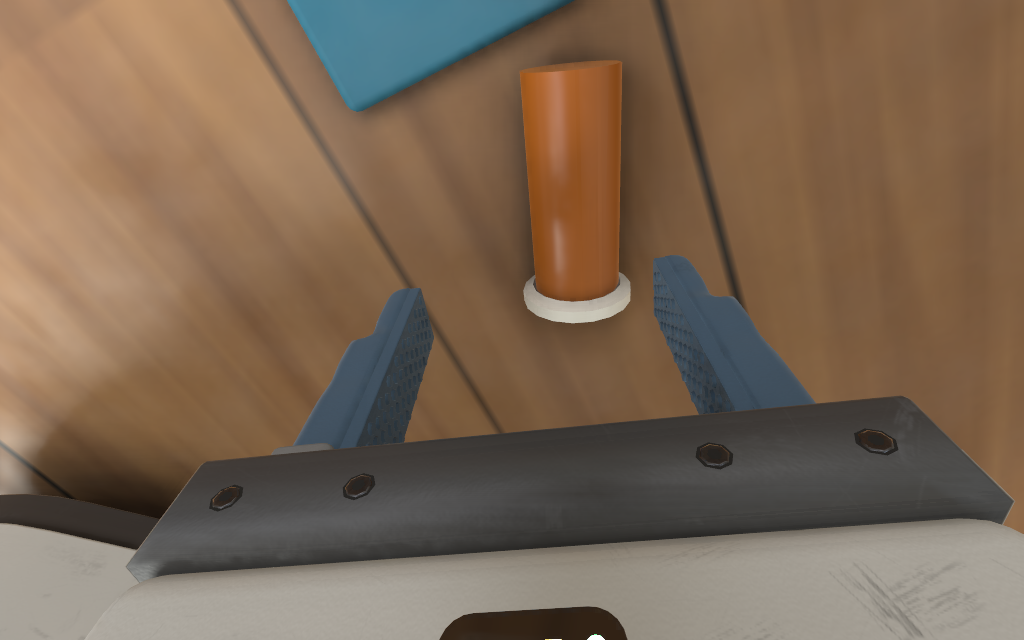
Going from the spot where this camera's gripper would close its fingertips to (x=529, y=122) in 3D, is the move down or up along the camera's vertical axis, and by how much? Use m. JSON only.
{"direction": "up", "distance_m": 0.064}

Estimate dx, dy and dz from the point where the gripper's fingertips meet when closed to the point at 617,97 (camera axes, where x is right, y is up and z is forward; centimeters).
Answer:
(2.8, 7.0, 1.0)

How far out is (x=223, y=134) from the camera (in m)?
0.21

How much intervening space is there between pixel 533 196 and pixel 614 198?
0.101ft

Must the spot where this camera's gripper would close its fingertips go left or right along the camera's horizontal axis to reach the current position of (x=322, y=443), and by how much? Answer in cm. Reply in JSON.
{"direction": "left", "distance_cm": 4.5}

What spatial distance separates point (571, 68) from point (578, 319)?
91 mm

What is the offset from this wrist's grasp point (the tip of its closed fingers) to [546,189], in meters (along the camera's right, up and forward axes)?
(0.004, 0.041, 0.021)

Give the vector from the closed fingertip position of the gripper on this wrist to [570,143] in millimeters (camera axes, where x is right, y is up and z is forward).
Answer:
(12, 54, 9)

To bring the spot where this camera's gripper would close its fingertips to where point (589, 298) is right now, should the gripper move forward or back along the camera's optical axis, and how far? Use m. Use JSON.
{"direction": "forward", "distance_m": 0.040}

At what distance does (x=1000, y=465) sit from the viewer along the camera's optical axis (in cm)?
29.2

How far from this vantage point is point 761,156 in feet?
0.68

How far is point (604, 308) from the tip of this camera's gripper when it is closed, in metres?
0.05

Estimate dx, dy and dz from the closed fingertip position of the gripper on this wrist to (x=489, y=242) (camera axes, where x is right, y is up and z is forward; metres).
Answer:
(-0.019, 0.029, 0.066)

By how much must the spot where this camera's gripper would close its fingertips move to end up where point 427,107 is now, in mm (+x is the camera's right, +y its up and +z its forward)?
(-42, 79, 37)

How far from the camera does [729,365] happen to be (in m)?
0.10

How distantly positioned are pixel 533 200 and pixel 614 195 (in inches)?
1.21

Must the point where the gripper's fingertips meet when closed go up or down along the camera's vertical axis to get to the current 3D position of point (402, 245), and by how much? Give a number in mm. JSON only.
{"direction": "up", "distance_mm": 28}

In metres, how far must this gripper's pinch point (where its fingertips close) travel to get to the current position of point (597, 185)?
0.05

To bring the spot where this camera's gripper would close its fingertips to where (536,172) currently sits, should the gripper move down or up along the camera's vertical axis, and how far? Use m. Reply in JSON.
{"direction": "up", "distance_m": 0.048}

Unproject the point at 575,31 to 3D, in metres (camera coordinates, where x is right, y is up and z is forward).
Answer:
(0.024, 0.107, 0.186)
